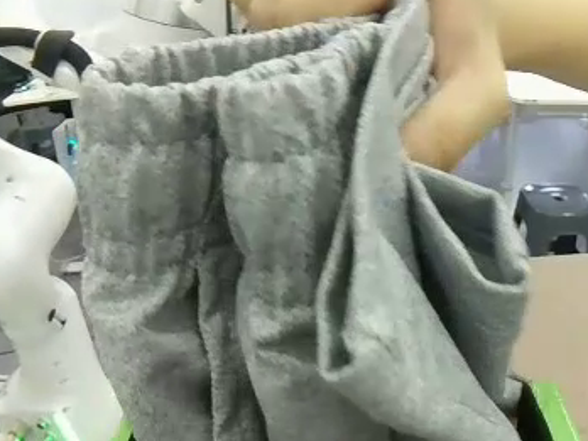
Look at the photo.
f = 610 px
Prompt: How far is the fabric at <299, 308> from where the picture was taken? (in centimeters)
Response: around 9.1cm

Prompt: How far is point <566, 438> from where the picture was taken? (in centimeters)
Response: around 9.8cm

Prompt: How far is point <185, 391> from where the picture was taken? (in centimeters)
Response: around 10.2cm

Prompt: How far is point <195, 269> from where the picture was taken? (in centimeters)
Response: around 10.0cm

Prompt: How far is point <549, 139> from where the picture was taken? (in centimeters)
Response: around 369.9cm

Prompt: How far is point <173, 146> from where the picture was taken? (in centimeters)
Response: around 9.4cm

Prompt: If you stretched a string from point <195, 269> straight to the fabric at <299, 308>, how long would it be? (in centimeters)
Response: around 2.0cm

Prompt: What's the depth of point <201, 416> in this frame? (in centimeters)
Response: around 10.3cm

